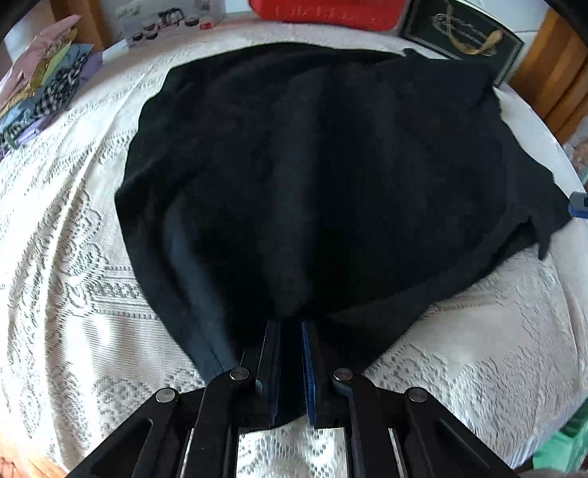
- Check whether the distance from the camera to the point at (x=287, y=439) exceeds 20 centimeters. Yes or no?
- No.
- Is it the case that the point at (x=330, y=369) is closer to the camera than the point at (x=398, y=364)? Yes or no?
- Yes.
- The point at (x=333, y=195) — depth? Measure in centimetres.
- 15 centimeters.
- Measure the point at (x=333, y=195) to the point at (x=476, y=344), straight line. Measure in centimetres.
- 14 centimeters.
